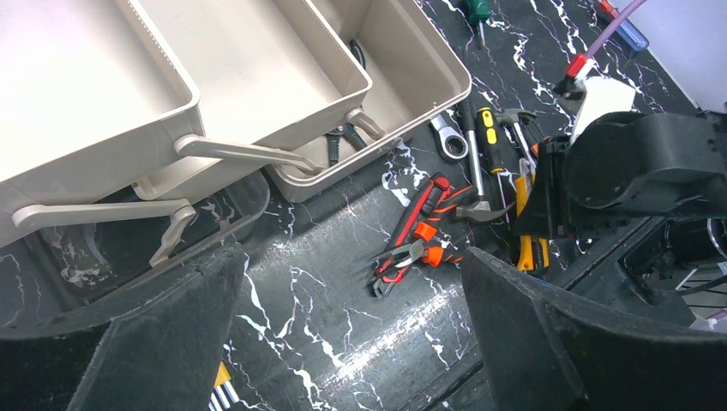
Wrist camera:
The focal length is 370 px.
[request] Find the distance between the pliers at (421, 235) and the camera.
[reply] Depth: 38.7 cm.
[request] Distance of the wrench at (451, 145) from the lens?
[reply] That's 46.6 cm.
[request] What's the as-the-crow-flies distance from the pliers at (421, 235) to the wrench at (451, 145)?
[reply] Approximately 14.3 cm.
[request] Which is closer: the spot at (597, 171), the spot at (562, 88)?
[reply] The spot at (597, 171), I think.
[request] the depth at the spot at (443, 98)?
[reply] 39.3 cm.
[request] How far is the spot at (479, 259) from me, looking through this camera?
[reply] It's roughly 13.0 cm from the lens.
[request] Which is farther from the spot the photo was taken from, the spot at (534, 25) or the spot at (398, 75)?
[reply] The spot at (534, 25) sits farther back.
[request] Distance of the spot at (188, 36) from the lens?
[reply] Looks like 28.4 cm.
